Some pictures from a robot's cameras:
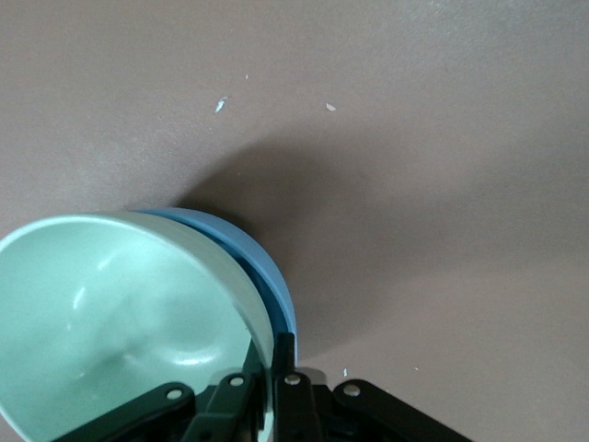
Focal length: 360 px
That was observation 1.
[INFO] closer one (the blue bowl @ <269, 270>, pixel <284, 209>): The blue bowl @ <269, 270>.
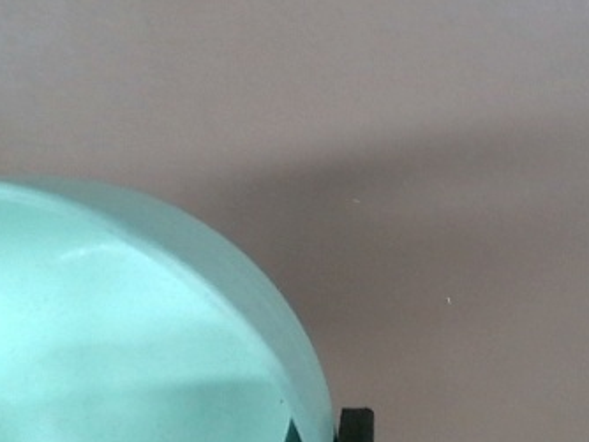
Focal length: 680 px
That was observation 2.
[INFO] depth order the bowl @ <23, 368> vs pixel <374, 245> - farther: Pixel <374, 245>.
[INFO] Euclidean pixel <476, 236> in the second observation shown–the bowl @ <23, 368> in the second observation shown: 30.5 cm.
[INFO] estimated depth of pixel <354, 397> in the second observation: 48.7 cm.
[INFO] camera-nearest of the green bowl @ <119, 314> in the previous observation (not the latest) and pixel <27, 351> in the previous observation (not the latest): Pixel <27, 351> in the previous observation (not the latest).
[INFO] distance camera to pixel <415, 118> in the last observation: 42.1 cm.
